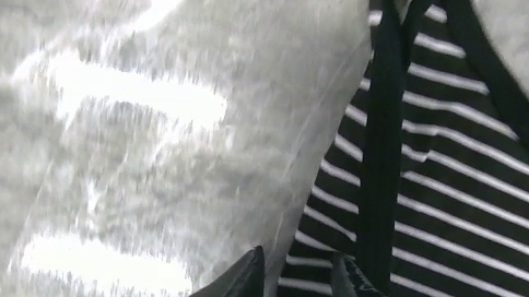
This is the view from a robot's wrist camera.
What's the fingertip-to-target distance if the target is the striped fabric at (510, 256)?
8.3 centimeters.
